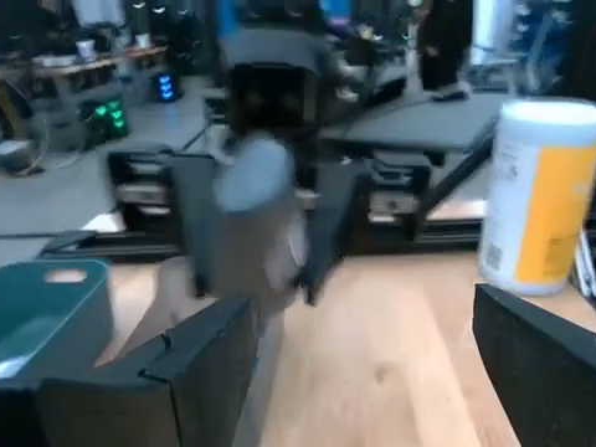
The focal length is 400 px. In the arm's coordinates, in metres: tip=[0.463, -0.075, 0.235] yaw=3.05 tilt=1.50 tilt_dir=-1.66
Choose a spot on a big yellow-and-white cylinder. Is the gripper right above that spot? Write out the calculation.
Big yellow-and-white cylinder: pixel (541, 191)
Spot straight below the gripper: below the image
Gap right in the image ≈ 0.211 m
Gap up in the image ≈ 0.311 m
Image right, in the arm's axes = (cos(yaw), sin(yaw)) = (cos(3.05), sin(3.05)) = (-0.996, 0.091)
Image up, in the arm's axes = (-sin(yaw), cos(yaw)) = (-0.091, -0.996)
Move = gap right × image right + gap up × image up = 0.211 × (-0.996, 0.091) + 0.311 × (-0.091, -0.996) = (-0.238, -0.291) m
Target = tip + move = (0.463, -0.075) + (-0.238, -0.291) = (0.225, -0.366) m
Distance to move = √((-0.238)² + (-0.291)²) = 0.376 m
Lined up (within 0.02 m)? 0.376 ≥ 0.02, so no
